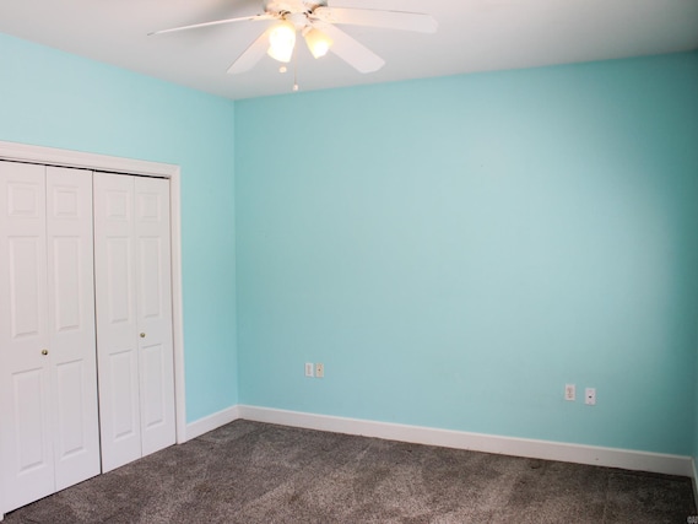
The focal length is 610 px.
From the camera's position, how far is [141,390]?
4.03 meters

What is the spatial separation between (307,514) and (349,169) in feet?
7.71

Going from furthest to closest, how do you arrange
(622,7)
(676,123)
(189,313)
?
(189,313)
(676,123)
(622,7)

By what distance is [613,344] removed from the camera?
149 inches

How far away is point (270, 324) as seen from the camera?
4.75 metres

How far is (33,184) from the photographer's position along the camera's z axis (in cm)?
332

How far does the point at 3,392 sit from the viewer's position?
10.4ft

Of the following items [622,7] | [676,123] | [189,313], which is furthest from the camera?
[189,313]

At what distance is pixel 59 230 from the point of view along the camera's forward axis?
3.46 m

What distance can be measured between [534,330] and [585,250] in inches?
23.4

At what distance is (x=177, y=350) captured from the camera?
14.1 feet

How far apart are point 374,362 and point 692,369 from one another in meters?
1.99

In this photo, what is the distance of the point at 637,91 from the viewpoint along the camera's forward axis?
3675 millimetres

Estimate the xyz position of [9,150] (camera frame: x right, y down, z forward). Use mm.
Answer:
(-1778, -584, 3157)

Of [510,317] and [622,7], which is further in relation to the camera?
[510,317]

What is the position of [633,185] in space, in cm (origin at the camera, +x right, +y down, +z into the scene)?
(170, -45, 370)

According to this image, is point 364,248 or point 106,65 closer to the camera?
point 106,65

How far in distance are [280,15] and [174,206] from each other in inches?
81.4

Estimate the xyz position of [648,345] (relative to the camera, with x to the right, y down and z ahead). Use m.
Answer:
(1.79, 0.50, 3.70)

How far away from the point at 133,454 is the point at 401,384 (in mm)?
1865

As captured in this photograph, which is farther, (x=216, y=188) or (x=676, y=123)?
(x=216, y=188)

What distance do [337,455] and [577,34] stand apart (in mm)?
2896

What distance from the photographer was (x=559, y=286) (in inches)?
153
